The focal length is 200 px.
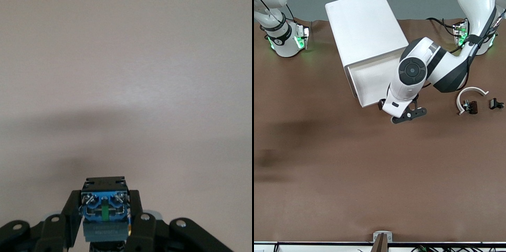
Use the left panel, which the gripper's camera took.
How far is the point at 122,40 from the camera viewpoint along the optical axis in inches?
11.66

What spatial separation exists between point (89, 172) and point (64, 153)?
4.8 cm

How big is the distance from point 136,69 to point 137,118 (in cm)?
7.3

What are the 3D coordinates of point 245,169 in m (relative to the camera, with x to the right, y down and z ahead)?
(0.187, 0.068, 0.323)

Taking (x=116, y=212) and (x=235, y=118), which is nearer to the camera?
(x=116, y=212)

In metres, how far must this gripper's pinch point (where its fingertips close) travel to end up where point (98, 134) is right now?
0.15

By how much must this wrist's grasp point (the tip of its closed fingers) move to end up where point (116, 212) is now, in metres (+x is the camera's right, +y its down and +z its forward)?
(0.010, 0.001, -0.020)

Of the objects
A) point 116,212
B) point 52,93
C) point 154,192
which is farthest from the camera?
point 154,192

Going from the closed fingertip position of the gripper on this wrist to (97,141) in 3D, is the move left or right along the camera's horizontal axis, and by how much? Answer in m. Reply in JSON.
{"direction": "left", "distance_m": 0.027}

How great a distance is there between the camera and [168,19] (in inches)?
11.68

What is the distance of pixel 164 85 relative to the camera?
305mm

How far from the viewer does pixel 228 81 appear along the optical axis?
30.9cm

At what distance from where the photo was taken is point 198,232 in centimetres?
10.2

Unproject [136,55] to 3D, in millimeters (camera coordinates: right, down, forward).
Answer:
(16, -103, 299)

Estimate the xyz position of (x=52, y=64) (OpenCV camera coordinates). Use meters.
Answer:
(-0.108, -0.091, 0.294)

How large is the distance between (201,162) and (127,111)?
0.14m

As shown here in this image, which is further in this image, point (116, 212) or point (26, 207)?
point (26, 207)

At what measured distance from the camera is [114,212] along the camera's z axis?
0.469 ft

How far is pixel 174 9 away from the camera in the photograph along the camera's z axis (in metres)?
0.30

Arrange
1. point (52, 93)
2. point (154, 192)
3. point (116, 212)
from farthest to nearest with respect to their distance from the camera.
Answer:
point (154, 192)
point (52, 93)
point (116, 212)

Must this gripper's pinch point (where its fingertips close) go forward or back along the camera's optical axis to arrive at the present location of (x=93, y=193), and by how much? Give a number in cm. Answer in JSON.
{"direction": "back", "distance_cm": 2.1}

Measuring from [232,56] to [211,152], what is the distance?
0.481 feet

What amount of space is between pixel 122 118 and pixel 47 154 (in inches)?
5.03

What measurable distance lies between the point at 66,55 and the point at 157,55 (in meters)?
0.14

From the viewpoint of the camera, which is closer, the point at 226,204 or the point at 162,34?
the point at 162,34

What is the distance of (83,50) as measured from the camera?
29.5 centimetres

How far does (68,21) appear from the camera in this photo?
290 mm
